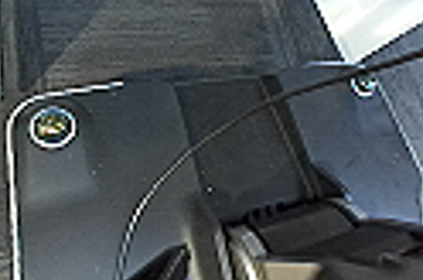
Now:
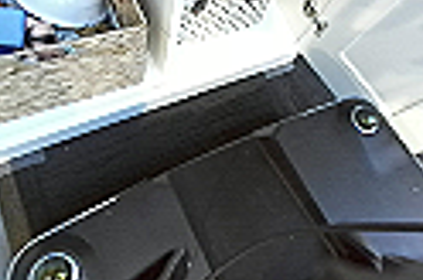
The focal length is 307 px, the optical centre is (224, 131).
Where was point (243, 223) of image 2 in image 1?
[232, 141]
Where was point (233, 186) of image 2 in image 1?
[230, 109]
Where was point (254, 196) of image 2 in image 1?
[247, 122]
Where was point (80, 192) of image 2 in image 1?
hidden
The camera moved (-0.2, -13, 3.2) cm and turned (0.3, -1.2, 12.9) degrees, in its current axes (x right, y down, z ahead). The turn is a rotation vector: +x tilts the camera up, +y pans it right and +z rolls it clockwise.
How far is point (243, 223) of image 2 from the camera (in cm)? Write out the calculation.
Match in image 1: (232, 141)
Lens distortion: small
Without the rotation = (232, 141) rotated by (-0.3, 1.2, -12.9) degrees = (241, 140)
Disparity in y = 140 - 223 = -83 px
Pixels from centre = 140 - 131 = 9 px
Depth = (focal length * move down - pixels from centre * move ahead) / disparity = (307 * (-13) - 9 * 3.2) / (-83) = (-3991 - 28.8) / (-83) = -4019.8 / (-83) = 48.4 cm
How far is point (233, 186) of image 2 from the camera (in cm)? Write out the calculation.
Match in image 1: (230, 109)
Lens distortion: small
Without the rotation = (230, 109) rotated by (-0.3, 1.2, -12.9) degrees = (231, 109)
Disparity in y = 109 - 186 = -77 px
Pixels from centre = 109 - 131 = -22 px
Depth = (focal length * move down - pixels from centre * move ahead) / disparity = (307 * (-13) - (-22) * 3.2) / (-77) = (-3991 - (-70.4)) / (-77) = -3920.6 / (-77) = 50.9 cm
